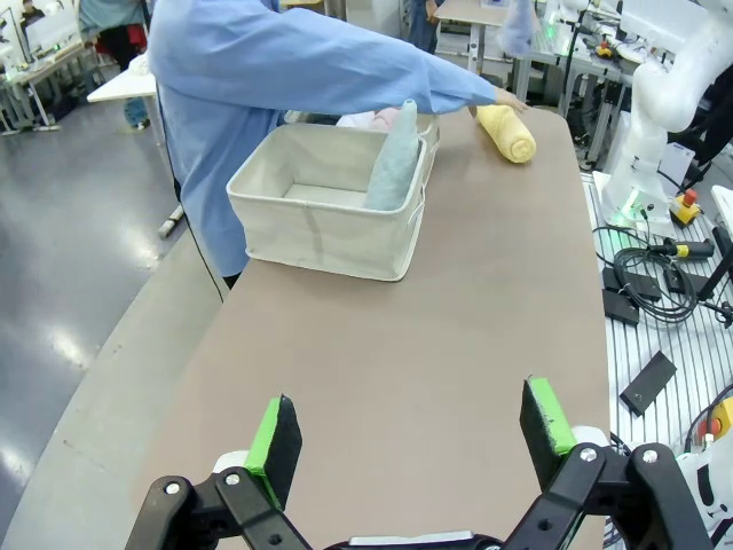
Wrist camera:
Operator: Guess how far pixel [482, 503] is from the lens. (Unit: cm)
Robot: About 42.8 cm from the camera.
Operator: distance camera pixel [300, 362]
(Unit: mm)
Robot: Close to 563 mm.
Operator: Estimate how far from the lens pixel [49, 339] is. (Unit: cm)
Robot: It's about 164.5 cm away.
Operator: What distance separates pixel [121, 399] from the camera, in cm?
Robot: 143.7 cm or so.
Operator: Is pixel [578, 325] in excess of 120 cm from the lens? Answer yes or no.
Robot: No.
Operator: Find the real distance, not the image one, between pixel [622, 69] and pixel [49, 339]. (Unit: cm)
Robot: About 325.2 cm.
